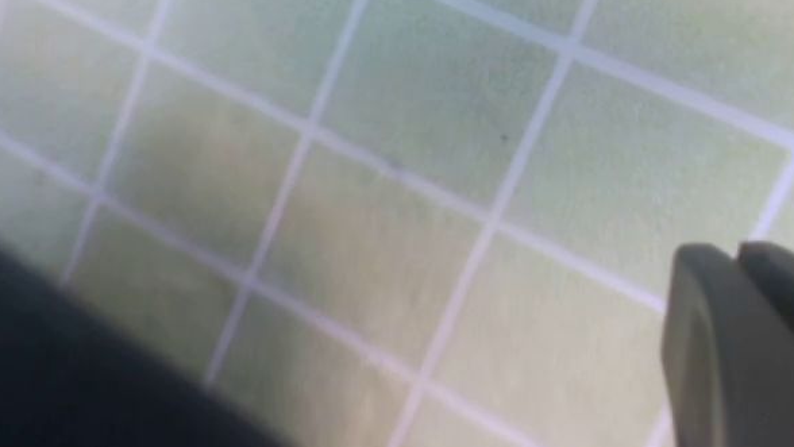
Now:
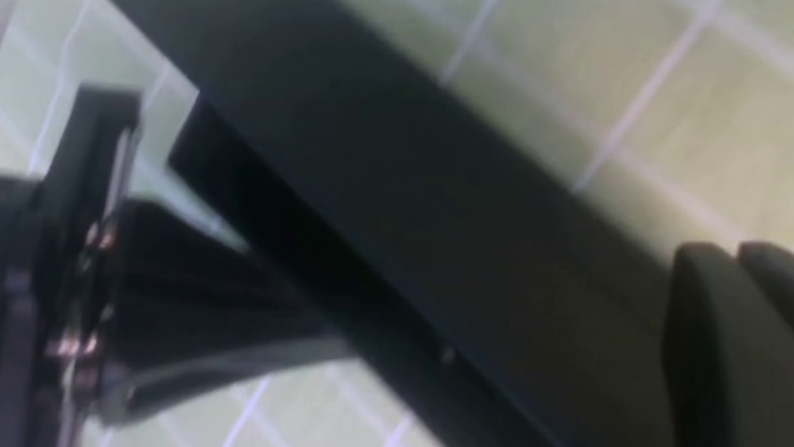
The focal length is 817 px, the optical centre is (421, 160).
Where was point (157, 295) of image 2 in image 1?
out of view
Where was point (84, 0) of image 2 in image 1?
out of view
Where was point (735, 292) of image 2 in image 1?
on the gripper
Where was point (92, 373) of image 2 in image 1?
out of view
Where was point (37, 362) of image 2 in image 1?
out of view
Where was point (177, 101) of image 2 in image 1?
out of view
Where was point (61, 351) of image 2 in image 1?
out of view
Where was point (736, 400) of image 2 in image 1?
on the gripper
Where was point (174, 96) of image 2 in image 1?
out of view
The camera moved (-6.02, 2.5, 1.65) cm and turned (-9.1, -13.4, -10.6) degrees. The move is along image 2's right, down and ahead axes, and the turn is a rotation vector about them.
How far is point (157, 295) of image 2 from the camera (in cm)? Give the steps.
In image 1: out of view, so can't triangulate
Depth by eye ≈ 20.7 cm
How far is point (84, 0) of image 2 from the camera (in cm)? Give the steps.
In image 1: out of view, so can't triangulate
Depth by eye ≈ 33.0 cm
